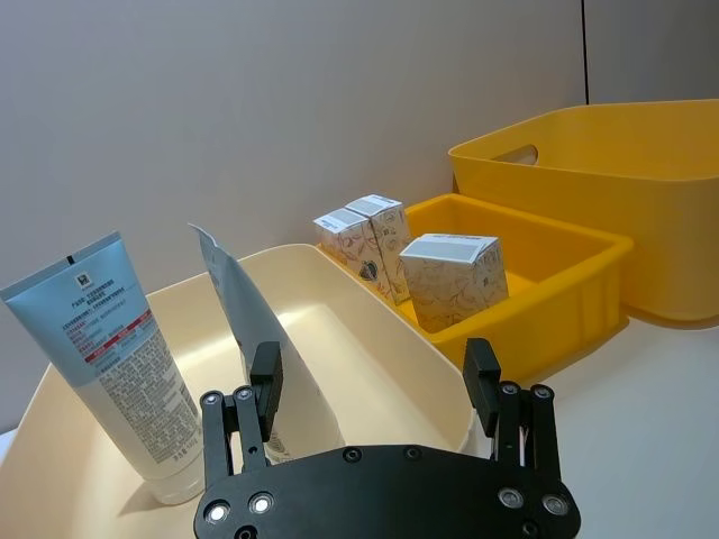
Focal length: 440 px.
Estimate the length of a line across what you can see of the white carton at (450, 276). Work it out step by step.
True size ≈ 6.9 cm
Endpoints: (409, 288), (502, 263)
Size in the image = √((502 - 409)² + (288 - 263)²) = 96 px
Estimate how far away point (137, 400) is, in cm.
26.5
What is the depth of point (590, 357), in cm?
31.8
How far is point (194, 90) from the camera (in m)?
0.406
